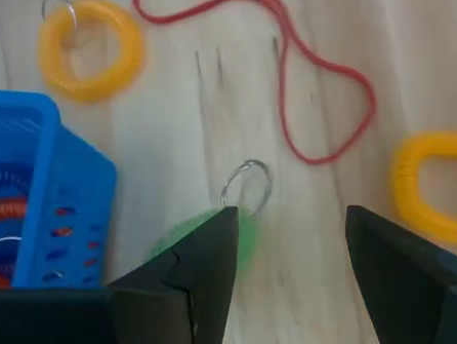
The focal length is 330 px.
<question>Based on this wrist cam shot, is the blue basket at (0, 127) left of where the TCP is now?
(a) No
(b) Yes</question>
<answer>(b) Yes</answer>
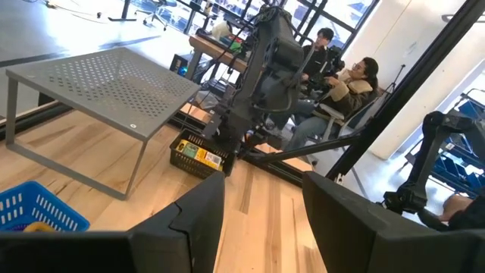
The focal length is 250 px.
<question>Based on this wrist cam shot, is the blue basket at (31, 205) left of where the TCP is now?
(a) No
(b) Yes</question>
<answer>(b) Yes</answer>
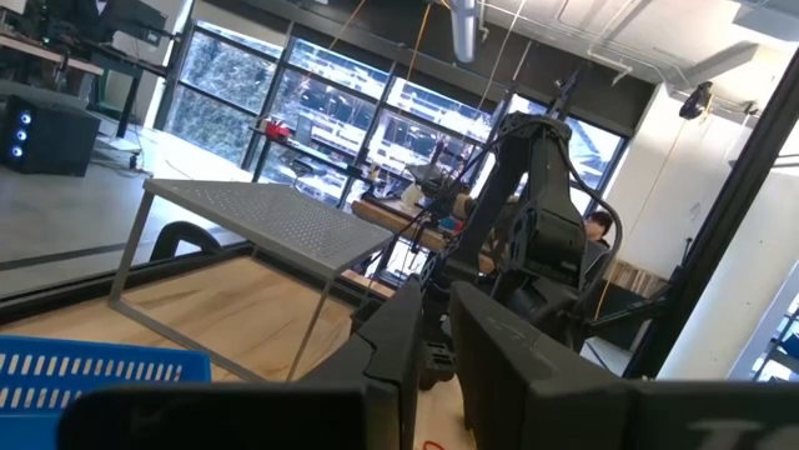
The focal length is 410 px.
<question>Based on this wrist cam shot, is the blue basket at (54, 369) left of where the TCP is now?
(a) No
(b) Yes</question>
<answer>(b) Yes</answer>
